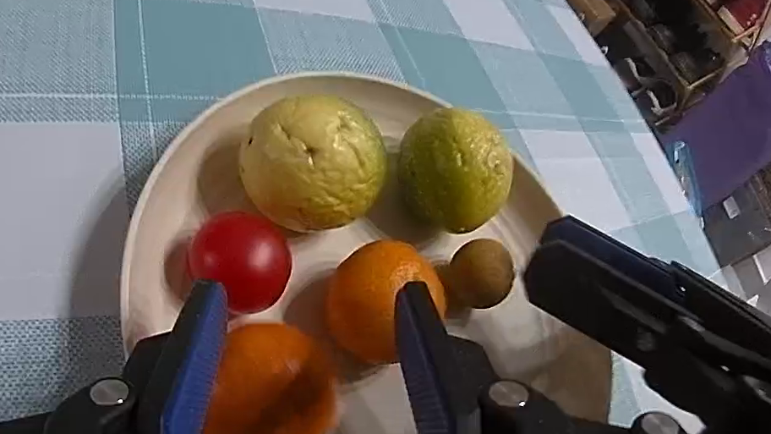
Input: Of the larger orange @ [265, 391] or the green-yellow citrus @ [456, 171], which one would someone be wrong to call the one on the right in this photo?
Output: The larger orange
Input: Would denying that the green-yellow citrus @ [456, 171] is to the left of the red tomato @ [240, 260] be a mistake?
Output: No
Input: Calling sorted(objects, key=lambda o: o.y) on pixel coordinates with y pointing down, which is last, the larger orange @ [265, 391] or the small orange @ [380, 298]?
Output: The larger orange
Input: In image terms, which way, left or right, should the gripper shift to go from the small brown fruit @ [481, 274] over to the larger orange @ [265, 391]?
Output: Left
